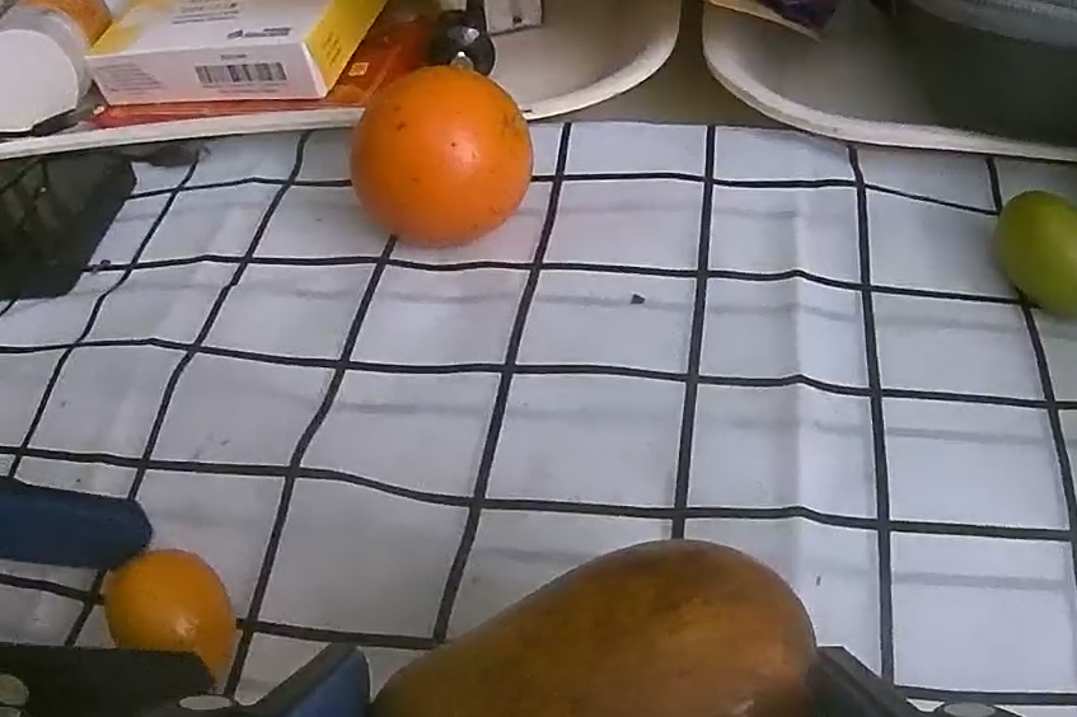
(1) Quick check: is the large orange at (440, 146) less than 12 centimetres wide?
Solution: yes
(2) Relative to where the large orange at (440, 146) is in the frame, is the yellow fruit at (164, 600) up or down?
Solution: down
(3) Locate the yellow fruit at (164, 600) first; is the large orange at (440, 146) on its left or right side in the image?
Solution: right
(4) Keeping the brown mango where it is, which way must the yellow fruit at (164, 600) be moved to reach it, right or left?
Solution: right
